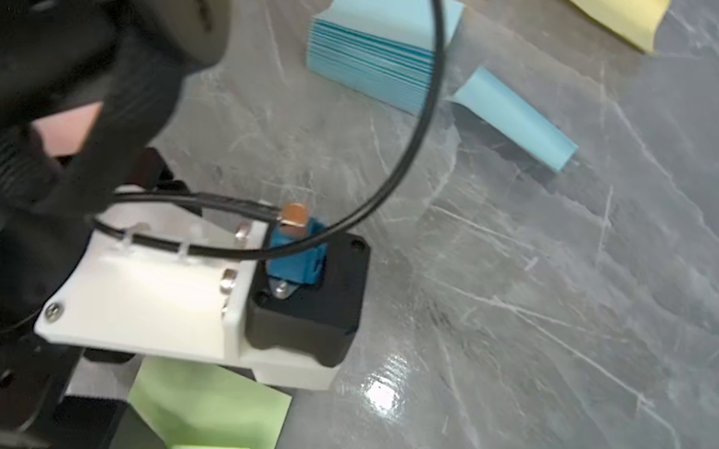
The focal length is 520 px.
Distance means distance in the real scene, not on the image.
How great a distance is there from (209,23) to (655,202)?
30.8 cm

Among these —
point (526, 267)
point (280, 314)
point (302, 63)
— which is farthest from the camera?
point (302, 63)

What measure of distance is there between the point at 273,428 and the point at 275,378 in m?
0.105

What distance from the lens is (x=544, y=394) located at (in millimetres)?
285

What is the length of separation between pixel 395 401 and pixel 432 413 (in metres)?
0.020

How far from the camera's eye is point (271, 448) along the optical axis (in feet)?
0.820

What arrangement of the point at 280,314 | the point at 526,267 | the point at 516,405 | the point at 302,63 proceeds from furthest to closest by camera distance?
1. the point at 302,63
2. the point at 526,267
3. the point at 516,405
4. the point at 280,314

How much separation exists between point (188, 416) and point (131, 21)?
21.1 centimetres

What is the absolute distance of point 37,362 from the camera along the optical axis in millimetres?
146

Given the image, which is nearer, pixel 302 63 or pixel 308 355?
pixel 308 355

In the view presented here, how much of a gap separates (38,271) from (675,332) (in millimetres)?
319

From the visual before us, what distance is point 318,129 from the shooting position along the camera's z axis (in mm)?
317

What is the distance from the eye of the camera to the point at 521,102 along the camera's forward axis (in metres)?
0.328

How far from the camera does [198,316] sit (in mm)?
143

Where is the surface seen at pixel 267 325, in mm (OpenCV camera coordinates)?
(-26, 27, 144)

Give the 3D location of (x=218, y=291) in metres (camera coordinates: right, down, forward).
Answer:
(-0.040, 0.018, 0.144)

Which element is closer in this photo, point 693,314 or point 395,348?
point 395,348

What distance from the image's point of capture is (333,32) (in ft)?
0.992

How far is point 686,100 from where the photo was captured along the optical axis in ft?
1.170

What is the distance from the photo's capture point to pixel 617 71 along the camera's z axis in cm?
35.7

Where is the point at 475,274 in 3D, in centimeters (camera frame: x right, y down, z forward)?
(6.4, 2.7, 30.1)

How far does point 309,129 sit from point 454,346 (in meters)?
0.145

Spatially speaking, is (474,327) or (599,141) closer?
(474,327)
